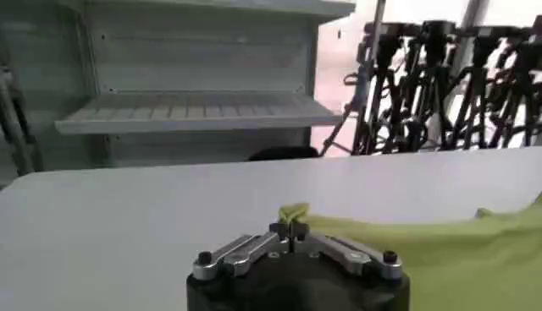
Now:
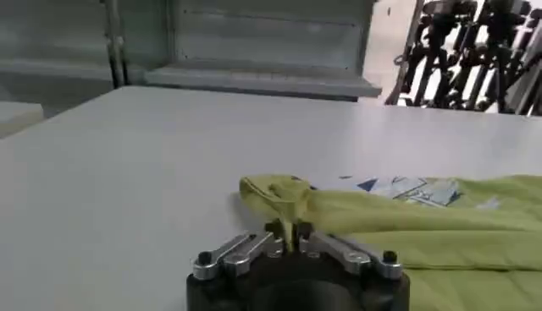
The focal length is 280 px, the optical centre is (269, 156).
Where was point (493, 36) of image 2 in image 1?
[431, 55]
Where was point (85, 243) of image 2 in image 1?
out of view
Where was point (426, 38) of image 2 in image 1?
[374, 59]
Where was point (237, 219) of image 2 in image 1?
out of view
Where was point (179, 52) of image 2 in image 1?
[100, 86]
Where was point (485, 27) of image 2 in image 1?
[424, 46]
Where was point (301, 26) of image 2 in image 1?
[244, 49]
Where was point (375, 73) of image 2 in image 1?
[328, 94]
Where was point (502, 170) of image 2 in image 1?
out of view
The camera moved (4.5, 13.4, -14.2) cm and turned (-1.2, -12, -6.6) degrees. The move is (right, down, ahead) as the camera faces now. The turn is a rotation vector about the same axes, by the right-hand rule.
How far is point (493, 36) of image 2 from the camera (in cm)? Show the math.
Match in image 1: (431, 55)
Lens distortion: small
Corrected for the turn = (431, 55) rotated by (1.2, 12, 6.6) degrees = (537, 57)
Parallax in x = 537 - 493 = 44 px
Pixels from centre = 537 - 269 = 268 px
Depth = (focal length * move right - pixels from centre * move ahead) / parallax = (280 * 4.5 - 268 * (-14.2)) / 44 = (1260 - (-3805.6)) / 44 = 5065.6 / 44 = 115.1 cm
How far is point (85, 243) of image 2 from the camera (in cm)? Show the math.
Match in image 1: out of view, so can't triangulate
Depth by eye ≈ 20.2 cm
